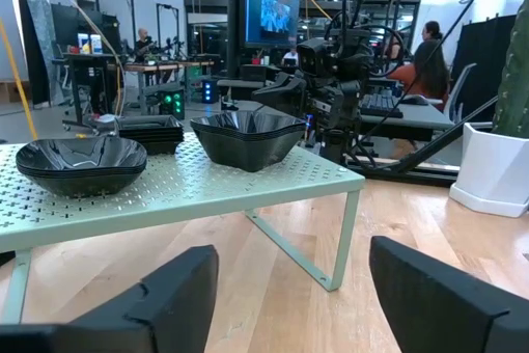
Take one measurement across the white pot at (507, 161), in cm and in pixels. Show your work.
Actual size: about 13.8 cm
Edge pixels: (496, 214), (513, 137)
Size in the image = sqrt((513 - 496)^2 + (214 - 137)^2) = 79 px
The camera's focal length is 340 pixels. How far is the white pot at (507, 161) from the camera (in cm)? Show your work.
Depth = focal length * actual size / size in the image = 340 * 13.8 / 79 = 59.4 cm
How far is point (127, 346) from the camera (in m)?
0.05
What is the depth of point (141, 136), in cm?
32.6
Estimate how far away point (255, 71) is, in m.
1.20
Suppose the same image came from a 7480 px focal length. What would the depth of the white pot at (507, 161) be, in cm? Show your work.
Depth = focal length * actual size / size in the image = 7480 * 13.8 / 79 = 1306.6 cm
